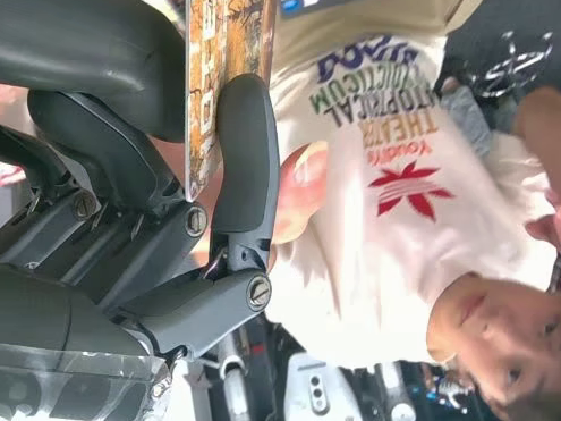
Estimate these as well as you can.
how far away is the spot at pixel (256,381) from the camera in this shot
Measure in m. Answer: ~1.959 m
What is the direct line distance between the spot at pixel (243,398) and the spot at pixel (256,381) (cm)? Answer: ~10.8 cm
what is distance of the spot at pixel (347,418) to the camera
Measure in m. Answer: ~1.819 m
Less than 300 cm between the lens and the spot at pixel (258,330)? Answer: yes
